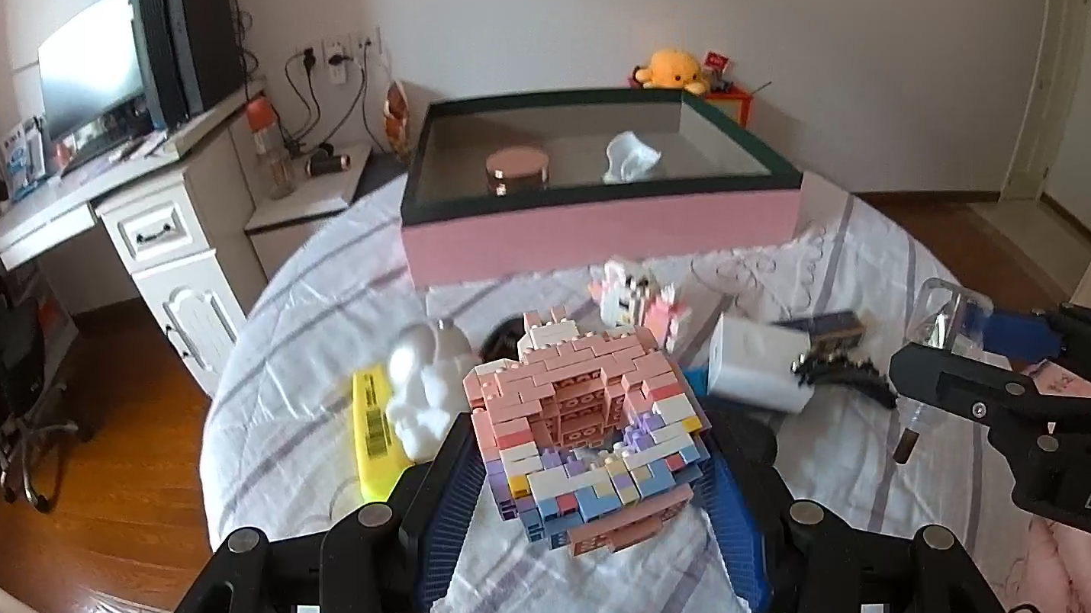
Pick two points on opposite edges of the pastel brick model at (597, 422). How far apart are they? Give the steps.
True size ≈ 4.8 cm
Edges: (483, 461), (689, 392)
Size in the image = √((689 − 483)² + (461 − 392)²) = 217 px
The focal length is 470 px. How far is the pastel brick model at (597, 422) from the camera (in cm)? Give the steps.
Distance from the camera = focal length × true size / size in the image = 470 × 4.8 / 217 = 10.4 cm
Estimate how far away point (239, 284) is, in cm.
88.3
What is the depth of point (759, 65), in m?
1.384
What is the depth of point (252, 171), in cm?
93.0
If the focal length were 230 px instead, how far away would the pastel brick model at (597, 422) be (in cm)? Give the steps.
Distance from the camera = focal length × true size / size in the image = 230 × 4.8 / 217 = 5.1 cm
